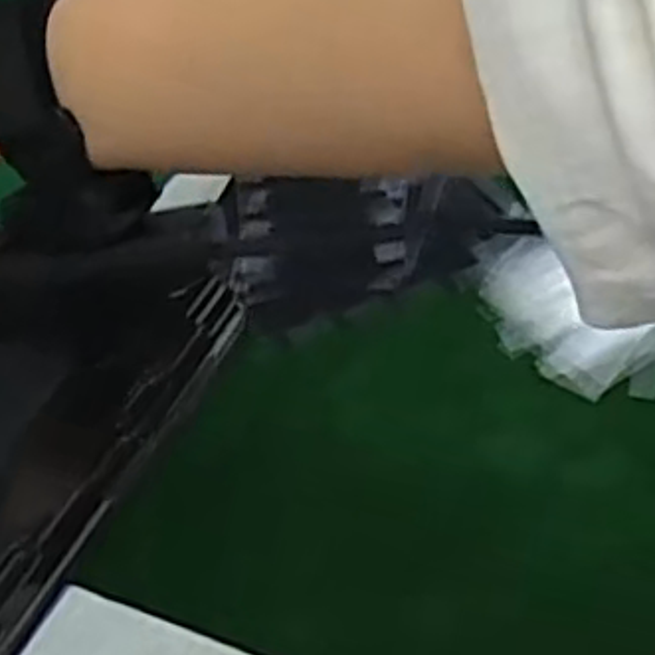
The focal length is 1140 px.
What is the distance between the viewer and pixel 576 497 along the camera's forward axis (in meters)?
0.335

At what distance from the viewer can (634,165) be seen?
0.778 ft

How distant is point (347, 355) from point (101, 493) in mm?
92

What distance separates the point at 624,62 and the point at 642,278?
0.056 m

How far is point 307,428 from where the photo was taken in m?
0.369

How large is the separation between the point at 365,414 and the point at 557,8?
0.539 ft

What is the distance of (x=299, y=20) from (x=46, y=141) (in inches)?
3.65

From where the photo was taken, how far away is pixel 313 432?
0.366 m

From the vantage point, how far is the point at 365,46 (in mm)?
268

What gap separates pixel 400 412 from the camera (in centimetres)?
36.7

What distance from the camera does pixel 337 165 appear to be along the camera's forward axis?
0.995 ft

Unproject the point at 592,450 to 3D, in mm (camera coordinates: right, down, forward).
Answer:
(80, 37, 346)

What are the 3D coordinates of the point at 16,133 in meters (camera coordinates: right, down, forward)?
(-0.089, -0.056, 0.324)

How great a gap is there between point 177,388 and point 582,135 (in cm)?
17.1

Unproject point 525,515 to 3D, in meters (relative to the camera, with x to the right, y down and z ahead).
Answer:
(0.058, 0.054, 0.334)

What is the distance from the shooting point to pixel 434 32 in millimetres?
262

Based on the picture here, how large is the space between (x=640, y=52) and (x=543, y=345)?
0.156 m

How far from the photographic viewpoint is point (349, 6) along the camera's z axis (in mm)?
266
